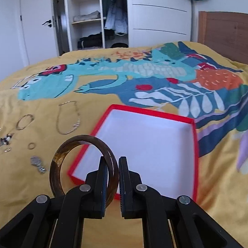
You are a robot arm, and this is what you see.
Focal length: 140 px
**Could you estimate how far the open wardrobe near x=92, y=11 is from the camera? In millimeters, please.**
I'd estimate 1433 millimeters.

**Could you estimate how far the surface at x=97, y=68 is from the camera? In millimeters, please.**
I'd estimate 690 millimeters.

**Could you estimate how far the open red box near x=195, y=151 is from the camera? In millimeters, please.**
I'd estimate 240 millimeters.

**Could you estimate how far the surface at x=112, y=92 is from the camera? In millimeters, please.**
I'd estimate 468 millimeters.

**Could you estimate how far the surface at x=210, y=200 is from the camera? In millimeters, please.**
I'd estimate 170 millimeters.

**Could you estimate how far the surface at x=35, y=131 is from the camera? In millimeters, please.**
I'd estimate 328 millimeters.

